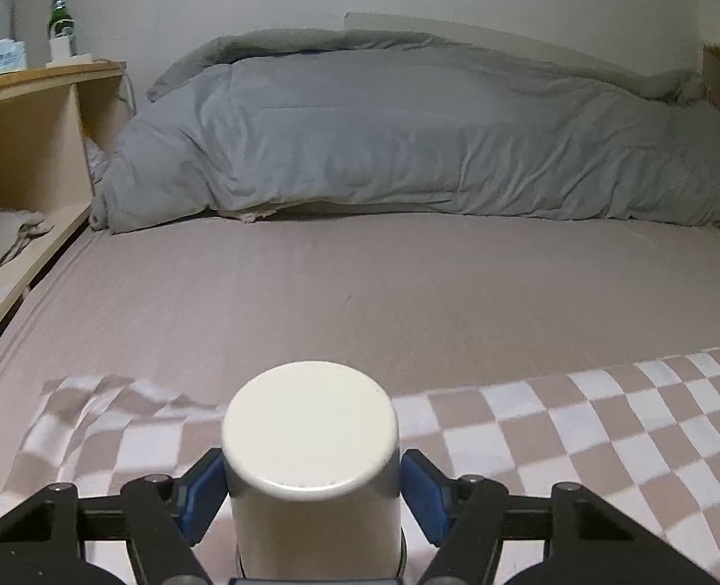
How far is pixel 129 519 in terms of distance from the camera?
2.79 inches

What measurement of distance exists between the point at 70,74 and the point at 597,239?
1.050m

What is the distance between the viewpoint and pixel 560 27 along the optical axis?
109.0 cm

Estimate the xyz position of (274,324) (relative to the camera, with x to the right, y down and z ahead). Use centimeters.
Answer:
(-9.5, 3.5, 48.8)

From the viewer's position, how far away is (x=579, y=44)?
1.124 m

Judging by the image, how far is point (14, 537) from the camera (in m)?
0.057

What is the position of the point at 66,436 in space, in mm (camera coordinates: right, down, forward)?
(-220, 102, 266)

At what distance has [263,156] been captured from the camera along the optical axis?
2.377ft

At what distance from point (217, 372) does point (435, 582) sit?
375 millimetres

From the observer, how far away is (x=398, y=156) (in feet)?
2.587

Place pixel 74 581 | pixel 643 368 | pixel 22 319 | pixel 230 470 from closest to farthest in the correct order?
pixel 74 581 < pixel 230 470 < pixel 643 368 < pixel 22 319

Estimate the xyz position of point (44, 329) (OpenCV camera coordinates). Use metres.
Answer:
(-0.369, 0.032, 0.424)

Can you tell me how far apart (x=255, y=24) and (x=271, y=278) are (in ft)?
2.553

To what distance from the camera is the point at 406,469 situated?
12.4 cm

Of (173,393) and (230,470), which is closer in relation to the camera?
(230,470)

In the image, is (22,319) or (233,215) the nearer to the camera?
(22,319)

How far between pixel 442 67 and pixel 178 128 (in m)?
0.604

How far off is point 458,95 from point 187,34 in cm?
67.1

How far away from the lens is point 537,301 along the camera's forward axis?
1.887 ft

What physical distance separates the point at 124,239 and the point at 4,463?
48.5 centimetres

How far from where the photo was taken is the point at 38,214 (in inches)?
24.19

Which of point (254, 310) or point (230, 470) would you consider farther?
point (254, 310)

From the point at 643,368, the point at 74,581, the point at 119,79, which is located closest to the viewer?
the point at 74,581
